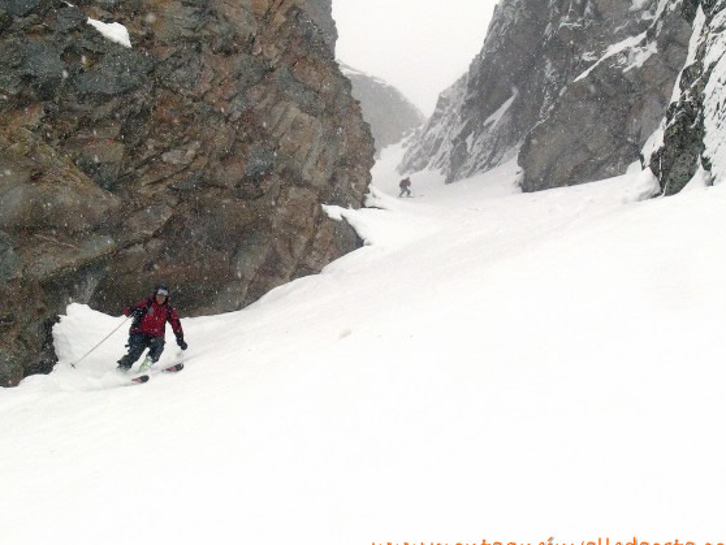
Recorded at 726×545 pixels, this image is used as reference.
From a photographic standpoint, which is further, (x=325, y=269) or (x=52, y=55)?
(x=325, y=269)

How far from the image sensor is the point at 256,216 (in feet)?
58.1

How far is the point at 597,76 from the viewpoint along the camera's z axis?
33062 millimetres

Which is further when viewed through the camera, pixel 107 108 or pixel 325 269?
pixel 325 269

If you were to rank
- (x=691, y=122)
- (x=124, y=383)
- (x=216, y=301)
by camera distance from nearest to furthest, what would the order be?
1. (x=124, y=383)
2. (x=691, y=122)
3. (x=216, y=301)

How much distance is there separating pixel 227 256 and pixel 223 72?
18.9 ft

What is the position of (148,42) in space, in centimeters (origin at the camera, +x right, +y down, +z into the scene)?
(-595, -640, 1487)

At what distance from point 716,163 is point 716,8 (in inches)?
209

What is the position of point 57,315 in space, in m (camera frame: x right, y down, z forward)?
(-7.03, 0.98, 12.46)

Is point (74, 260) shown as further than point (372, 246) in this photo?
No

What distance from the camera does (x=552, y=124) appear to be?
34479 mm

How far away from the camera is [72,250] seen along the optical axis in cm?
1236

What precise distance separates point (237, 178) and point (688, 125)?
481 inches

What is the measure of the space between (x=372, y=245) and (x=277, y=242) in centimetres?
377

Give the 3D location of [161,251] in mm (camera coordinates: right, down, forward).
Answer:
(-5704, -596, 15348)

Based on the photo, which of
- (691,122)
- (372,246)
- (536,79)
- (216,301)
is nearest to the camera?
(691,122)

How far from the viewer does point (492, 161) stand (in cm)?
4264

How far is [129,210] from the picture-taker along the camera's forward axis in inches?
568

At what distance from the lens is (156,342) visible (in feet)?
34.9

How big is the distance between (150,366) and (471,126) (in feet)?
137

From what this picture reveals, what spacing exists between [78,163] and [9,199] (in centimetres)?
218

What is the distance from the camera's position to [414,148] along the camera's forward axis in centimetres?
7104

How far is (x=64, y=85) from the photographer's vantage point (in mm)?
12813
